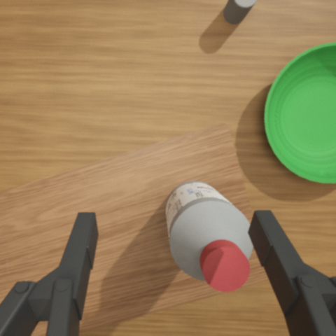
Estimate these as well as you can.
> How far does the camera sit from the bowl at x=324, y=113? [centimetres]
about 32.2 centimetres
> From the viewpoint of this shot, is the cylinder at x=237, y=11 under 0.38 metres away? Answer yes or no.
yes
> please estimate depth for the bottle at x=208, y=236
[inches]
about 7.7 inches
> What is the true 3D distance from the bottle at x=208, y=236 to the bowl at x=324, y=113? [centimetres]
about 22.5 centimetres
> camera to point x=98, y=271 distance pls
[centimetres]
about 33.5 centimetres
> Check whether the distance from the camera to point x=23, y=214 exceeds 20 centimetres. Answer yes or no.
yes
